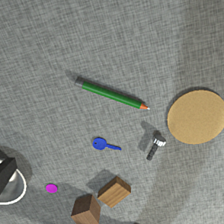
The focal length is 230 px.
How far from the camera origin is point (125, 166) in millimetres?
423

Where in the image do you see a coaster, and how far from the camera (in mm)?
[196, 117], 366 mm

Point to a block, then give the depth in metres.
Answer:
[114, 192], 0.426 metres

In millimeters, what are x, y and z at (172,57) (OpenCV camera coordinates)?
(92, -82, 333)

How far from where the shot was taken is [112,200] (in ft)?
1.43

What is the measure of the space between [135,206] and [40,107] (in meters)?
0.27

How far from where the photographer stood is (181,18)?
30.9 centimetres

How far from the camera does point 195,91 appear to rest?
34.8 centimetres

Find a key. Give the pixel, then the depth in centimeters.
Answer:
(103, 144), 40.2 centimeters

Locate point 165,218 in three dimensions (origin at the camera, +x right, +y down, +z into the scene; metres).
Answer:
(0.115, 0.229, 0.475)

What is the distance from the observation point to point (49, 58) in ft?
1.14

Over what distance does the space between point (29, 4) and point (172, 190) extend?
0.40 m

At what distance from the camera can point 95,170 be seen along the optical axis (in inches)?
16.99

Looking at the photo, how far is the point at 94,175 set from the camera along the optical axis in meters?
0.44

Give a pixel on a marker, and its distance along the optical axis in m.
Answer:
(110, 93), 0.352 m

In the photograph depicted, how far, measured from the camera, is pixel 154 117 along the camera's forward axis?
0.38 m

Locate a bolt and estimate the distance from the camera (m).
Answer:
(157,142), 0.370 m
